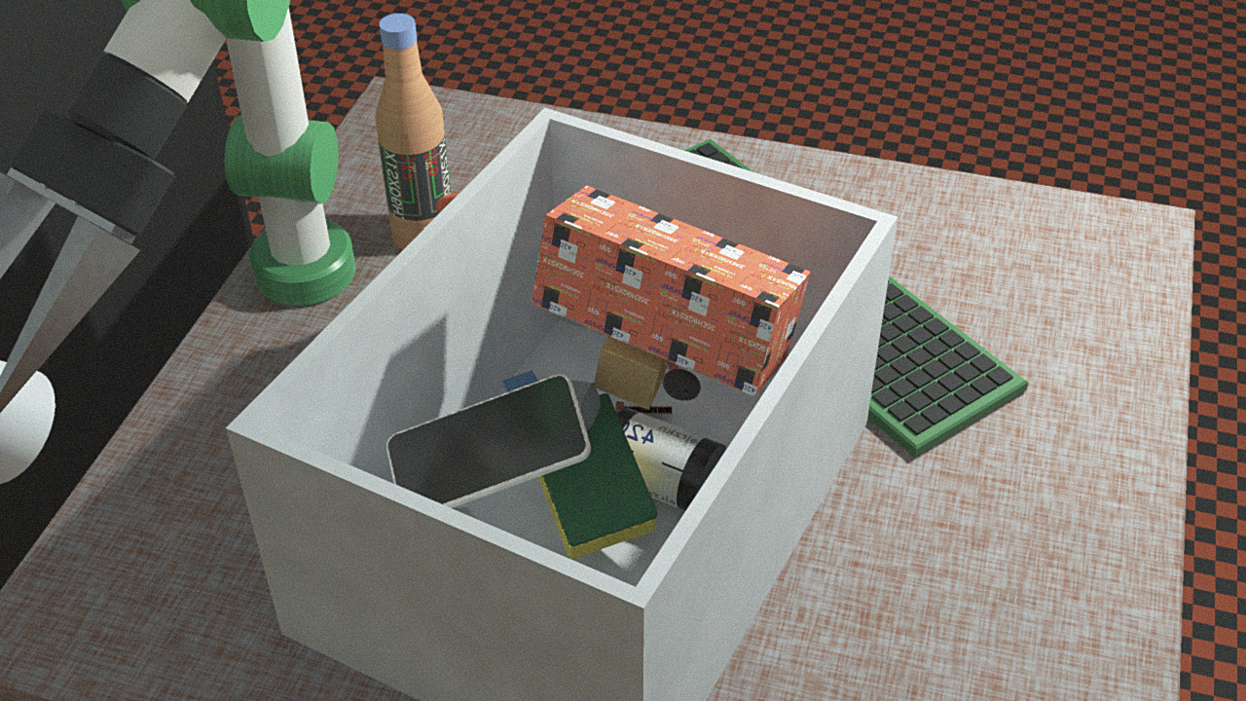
### Distance between the bottle @ (409, 134) and the surface at (340, 433) please
(Unit: m) A rough figure will do. Answer in JSON.
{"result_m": 0.36}

### Compute the depth of the key @ (680, 383) in camera coordinates. (Unit: m) A rough figure will do. Answer in JSON.
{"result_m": 1.08}

### Estimate the distance between the camera and the surface at (704, 392). (Unit: m) A rough figure will do. Answer in JSON.
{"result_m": 1.29}

### Estimate the distance that separates the key @ (680, 383) and the surface at (516, 515). (Unit: m) A rough figure will do. Answer in JSON.
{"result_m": 0.20}

### Determine the distance from the surface at (751, 598) to the sponge @ (601, 491). (Unit: m) A rough figure will do. Answer in JSON.
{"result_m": 0.13}

### How far away from the viewer does the surface at (232, 494) sit (m)? A rough figure will do. Answer in JSON.
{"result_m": 1.22}

### Looking from the camera, how much further away is the bottle @ (409, 134) than the sponge @ (601, 491) (m)? A rough figure will do. Answer in JSON.
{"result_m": 0.21}

### Estimate depth: the phone @ (492, 444). (Unit: m) A rough figure will do. Answer in JSON.
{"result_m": 1.08}

